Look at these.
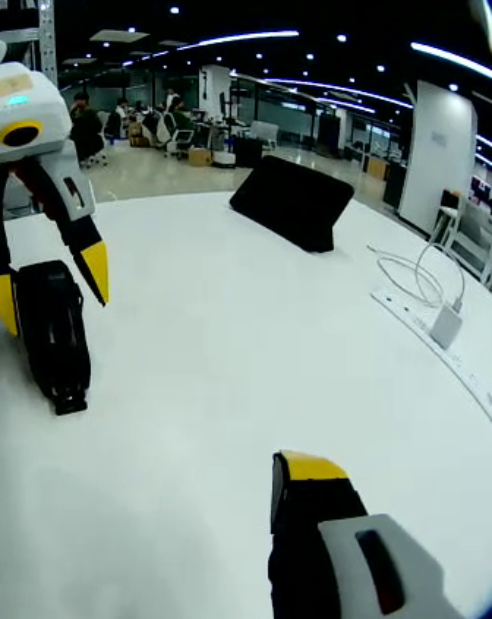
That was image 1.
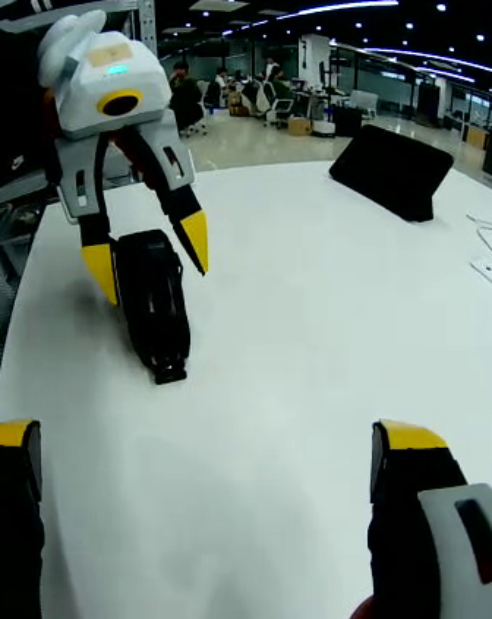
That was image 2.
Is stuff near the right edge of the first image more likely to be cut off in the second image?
yes

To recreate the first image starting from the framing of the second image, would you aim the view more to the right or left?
right

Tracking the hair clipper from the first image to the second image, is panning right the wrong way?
no

